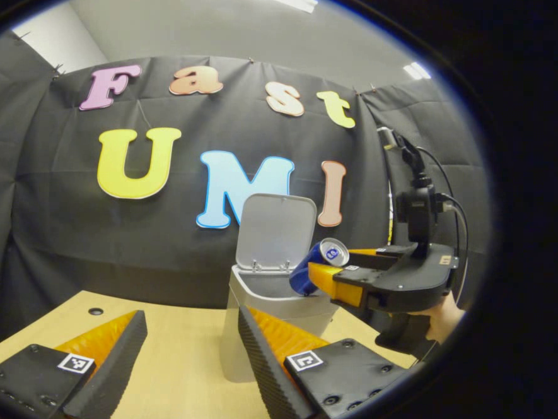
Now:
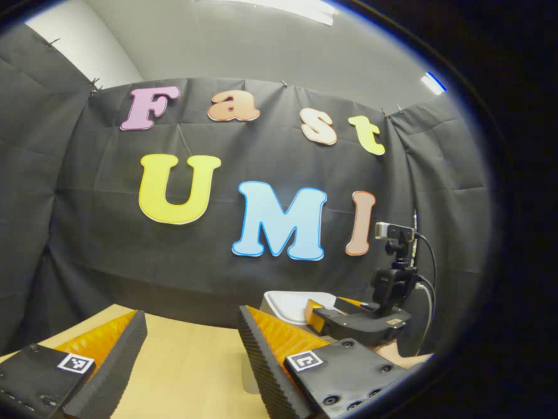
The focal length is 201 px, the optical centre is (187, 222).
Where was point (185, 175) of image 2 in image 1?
[144, 148]
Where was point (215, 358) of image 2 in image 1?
[190, 343]
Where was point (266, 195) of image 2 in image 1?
[230, 164]
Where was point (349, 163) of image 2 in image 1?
[317, 134]
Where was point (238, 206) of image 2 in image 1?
[201, 177]
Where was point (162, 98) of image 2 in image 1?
[124, 77]
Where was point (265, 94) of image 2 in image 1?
[229, 69]
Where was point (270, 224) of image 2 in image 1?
[235, 194]
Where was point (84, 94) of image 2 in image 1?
[46, 80]
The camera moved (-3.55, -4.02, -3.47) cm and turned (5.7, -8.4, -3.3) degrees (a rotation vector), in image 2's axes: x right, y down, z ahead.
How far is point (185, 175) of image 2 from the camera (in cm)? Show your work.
Match in image 1: (144, 148)
Lens distortion: too large to triangulate
Depth by eye ≈ 85.0 cm
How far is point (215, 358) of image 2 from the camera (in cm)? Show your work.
Match in image 1: (190, 343)
Lens distortion: too large to triangulate
Depth by eye ≈ 53.4 cm
